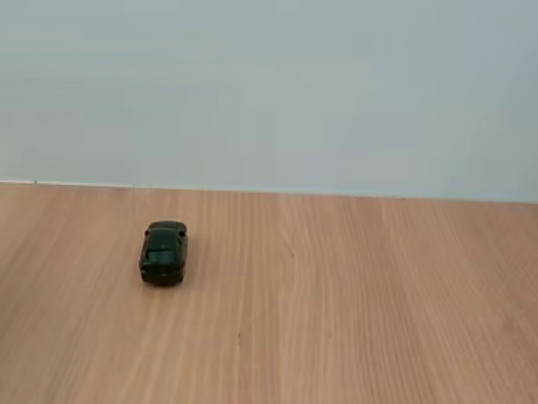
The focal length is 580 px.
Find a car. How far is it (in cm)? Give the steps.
Position in the image: (161, 251)
Edge pixels: (140, 254), (185, 254)
Size in pixels = 185 - 140 = 45 px
Physical size ≈ 2.8 cm
Distance = focal length · physical size / size in pixels = 580 · 2.8 / 45 = 36.1 cm
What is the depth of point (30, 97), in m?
0.44
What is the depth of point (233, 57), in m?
0.42
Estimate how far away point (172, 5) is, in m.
0.41
